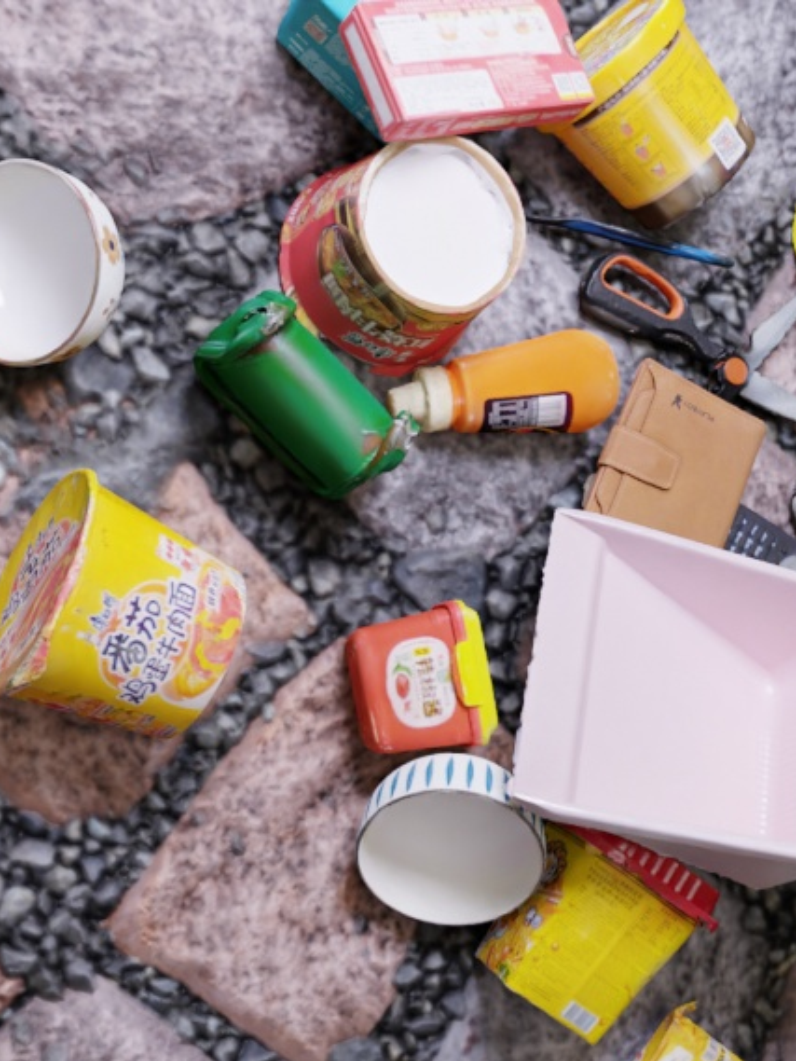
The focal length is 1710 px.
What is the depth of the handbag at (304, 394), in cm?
101.8
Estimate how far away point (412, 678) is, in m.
1.02
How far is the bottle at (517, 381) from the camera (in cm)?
109.8
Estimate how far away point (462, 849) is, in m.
1.02
